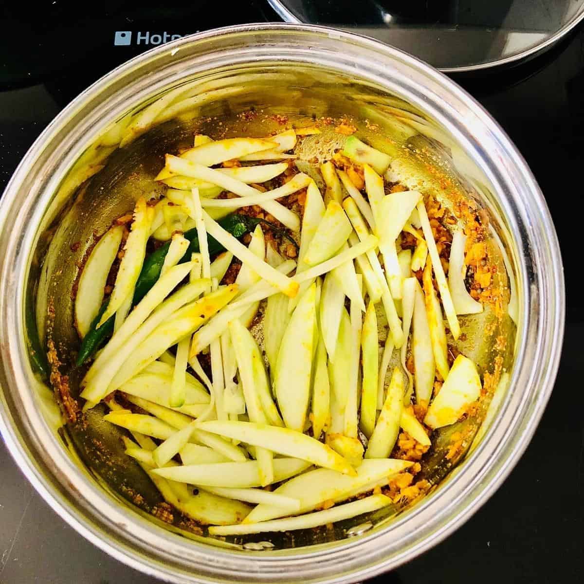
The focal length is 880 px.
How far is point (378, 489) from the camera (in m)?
0.294
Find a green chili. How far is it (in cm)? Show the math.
Pixel: (155, 269)
Edge pixels: (77, 358), (248, 216)
Span in the image = sqrt((248 - 77)**2 + (358 - 216)**2) = 222 px
Actual span ~ 7.9 cm
Distance = focal length * actual span / span in the image = 880 * 7.9 / 222 = 31.3 cm
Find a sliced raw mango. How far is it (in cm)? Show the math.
Pixel: (307, 519)
Edge pixels: (210, 533), (389, 501)
Span in the image = sqrt((389 - 210)**2 + (533 - 501)**2) = 182 px
Actual span ~ 5.9 cm
Distance = focal length * actual span / span in the image = 880 * 5.9 / 182 = 28.5 cm
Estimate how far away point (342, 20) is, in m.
0.320
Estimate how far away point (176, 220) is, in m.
0.319
